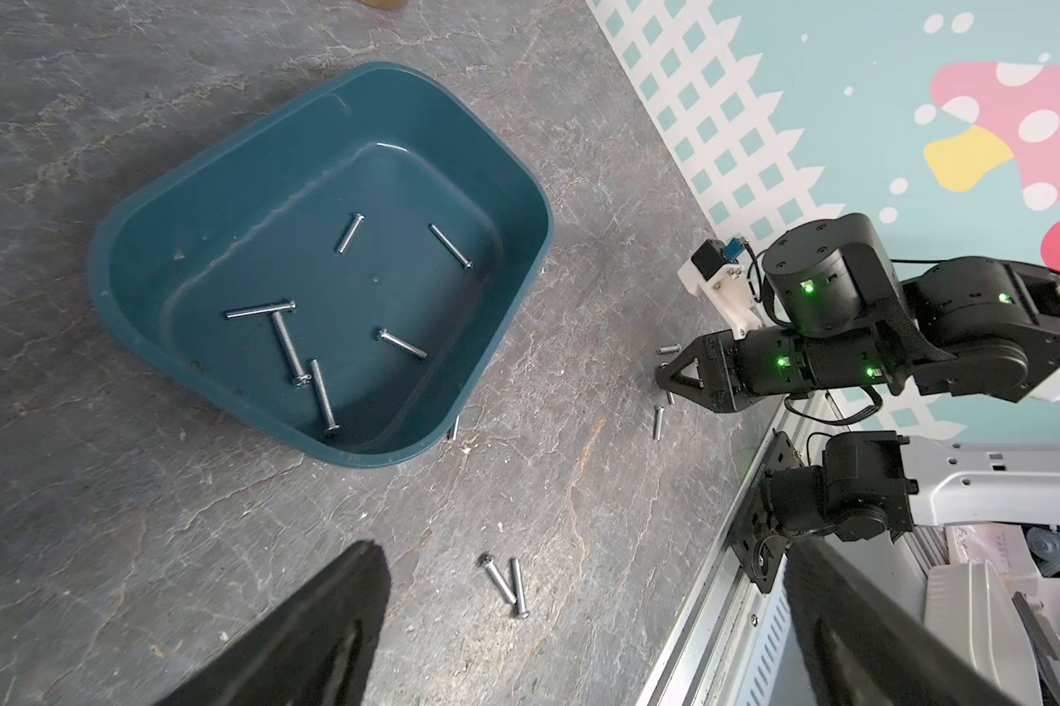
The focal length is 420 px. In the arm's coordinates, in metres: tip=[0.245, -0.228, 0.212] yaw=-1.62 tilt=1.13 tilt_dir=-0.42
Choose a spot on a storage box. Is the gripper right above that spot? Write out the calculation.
Storage box: pixel (172, 227)
Where the gripper would land: (365, 581)
Offset right in the picture ≈ -0.130 m
Offset up in the picture ≈ 0.134 m
Picture right, in the arm's axes = (cos(yaw), sin(yaw)) = (cos(-1.62), sin(-1.62)) = (-0.049, -0.999)
Picture up, in the arm's axes = (-sin(yaw), cos(yaw)) = (0.999, -0.049)
Move = offset right × picture right + offset up × picture up = -0.130 × (-0.049, -0.999) + 0.134 × (0.999, -0.049) = (0.140, 0.123) m
New position = tip + move = (0.245, -0.228) + (0.140, 0.123) = (0.385, -0.105) m
Distance to move = √(0.140² + 0.123²) = 0.186 m
Lined up (within 0.02 m)? 0.186 ≥ 0.02, so no
